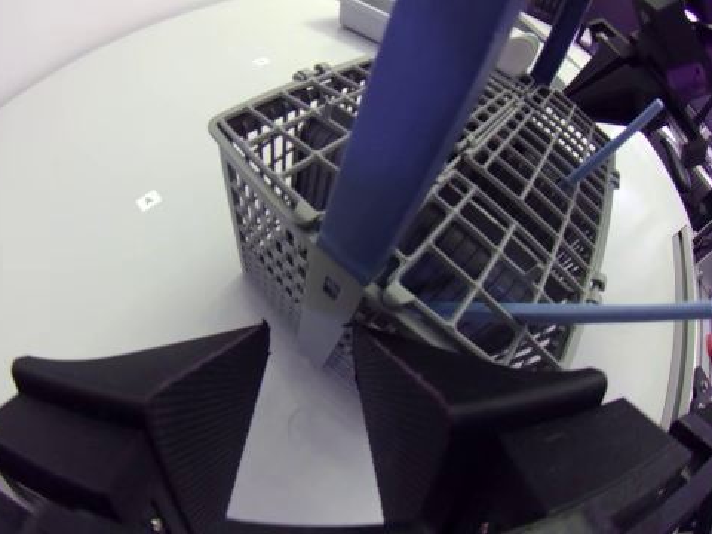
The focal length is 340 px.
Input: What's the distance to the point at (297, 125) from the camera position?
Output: 11.8 cm
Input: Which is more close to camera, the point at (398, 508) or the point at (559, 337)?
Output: the point at (398, 508)
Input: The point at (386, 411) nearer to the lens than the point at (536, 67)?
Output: yes
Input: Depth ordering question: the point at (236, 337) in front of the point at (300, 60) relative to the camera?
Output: yes
